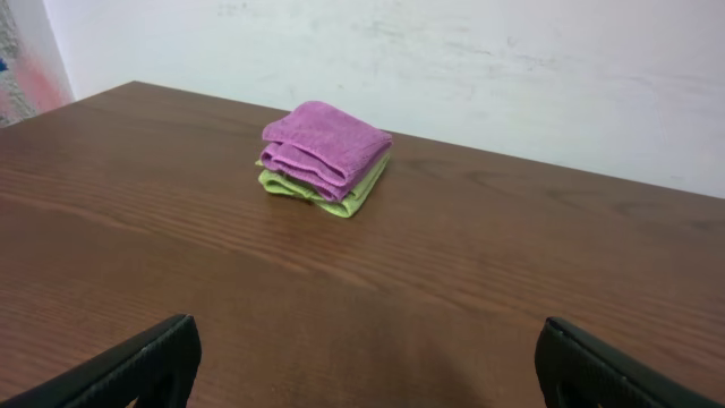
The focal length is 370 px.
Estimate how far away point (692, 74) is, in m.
0.514
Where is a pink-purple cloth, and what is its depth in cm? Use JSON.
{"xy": [325, 147], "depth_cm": 38.6}
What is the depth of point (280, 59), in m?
0.634
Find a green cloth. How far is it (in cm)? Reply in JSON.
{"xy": [278, 183], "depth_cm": 41.2}
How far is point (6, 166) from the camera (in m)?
0.407
